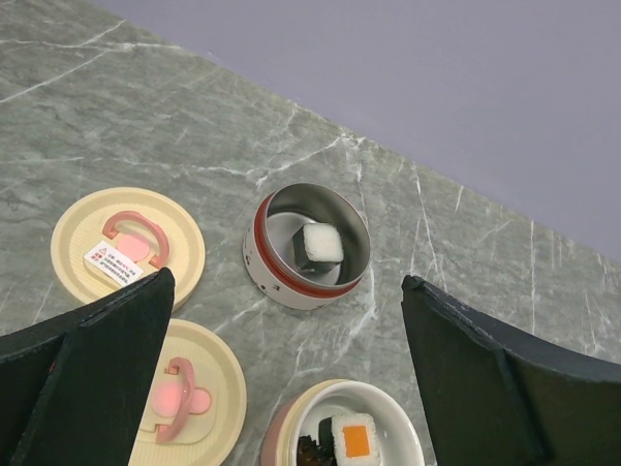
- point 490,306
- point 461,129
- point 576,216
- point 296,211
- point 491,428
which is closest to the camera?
point 491,428

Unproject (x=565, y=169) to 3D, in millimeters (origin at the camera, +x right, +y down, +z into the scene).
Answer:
(372, -92, 591)

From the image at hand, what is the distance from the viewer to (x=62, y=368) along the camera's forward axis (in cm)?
8.1

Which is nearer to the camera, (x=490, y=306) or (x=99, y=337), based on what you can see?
(x=99, y=337)

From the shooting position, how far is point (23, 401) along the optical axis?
7.0 cm

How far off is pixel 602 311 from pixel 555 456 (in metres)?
0.708

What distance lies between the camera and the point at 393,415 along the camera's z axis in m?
0.316

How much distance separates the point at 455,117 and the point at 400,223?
0.168 metres

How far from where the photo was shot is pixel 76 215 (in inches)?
12.33

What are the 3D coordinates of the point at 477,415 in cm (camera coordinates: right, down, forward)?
(3.5, 3.8, 8.4)

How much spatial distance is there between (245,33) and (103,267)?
0.327m

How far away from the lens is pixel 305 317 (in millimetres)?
382

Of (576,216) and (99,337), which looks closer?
(99,337)

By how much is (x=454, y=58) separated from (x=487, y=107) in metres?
0.089

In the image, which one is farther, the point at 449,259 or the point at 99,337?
the point at 449,259

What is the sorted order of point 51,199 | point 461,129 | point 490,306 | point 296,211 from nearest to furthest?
point 51,199, point 296,211, point 490,306, point 461,129

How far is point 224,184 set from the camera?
0.416 meters

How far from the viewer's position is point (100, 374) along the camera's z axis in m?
0.097

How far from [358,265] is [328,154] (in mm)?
182

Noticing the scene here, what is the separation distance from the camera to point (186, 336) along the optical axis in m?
0.308

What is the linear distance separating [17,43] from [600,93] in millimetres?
645

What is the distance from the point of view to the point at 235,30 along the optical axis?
1.563ft

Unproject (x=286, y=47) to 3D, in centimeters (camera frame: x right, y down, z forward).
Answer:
(-2.9, -22.5, 48.7)
